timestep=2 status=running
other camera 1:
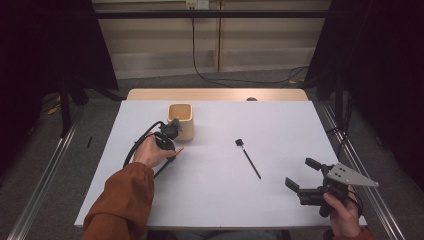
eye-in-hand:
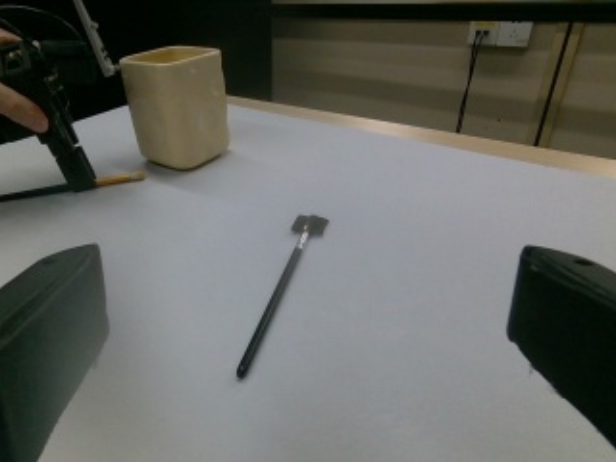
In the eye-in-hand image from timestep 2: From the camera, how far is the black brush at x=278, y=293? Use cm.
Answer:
About 26.8 centimetres
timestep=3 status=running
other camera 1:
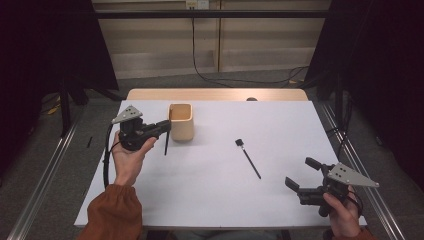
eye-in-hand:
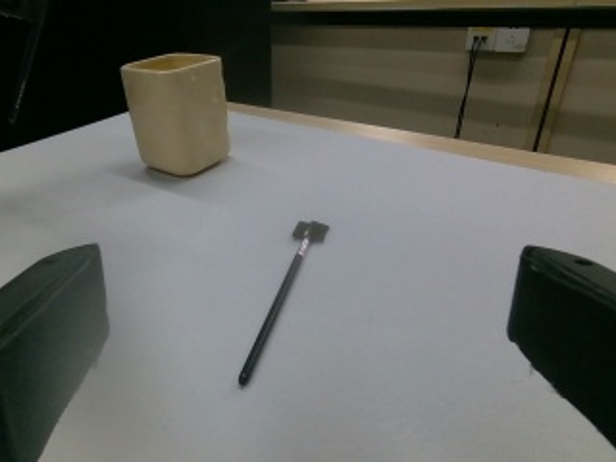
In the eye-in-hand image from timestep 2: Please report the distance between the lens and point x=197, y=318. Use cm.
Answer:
About 25.3 centimetres
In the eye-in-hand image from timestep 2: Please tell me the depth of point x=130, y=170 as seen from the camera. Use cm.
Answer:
About 43.7 centimetres
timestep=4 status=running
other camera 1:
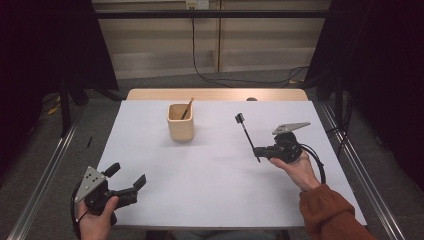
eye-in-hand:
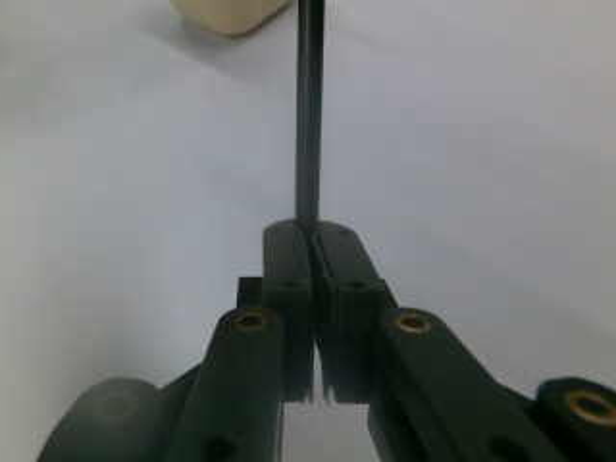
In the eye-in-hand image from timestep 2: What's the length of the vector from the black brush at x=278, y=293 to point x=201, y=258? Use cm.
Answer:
About 7.2 centimetres
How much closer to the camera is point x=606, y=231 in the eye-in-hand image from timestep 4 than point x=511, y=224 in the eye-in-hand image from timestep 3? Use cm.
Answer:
15.9 centimetres
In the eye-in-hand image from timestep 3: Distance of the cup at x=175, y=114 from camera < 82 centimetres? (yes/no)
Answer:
Yes
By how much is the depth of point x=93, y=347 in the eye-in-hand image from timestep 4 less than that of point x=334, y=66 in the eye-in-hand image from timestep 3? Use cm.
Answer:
143.3 centimetres
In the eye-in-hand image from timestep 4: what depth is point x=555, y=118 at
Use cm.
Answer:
About 21.8 centimetres
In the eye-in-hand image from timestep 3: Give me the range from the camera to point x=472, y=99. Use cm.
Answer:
About 144.2 centimetres
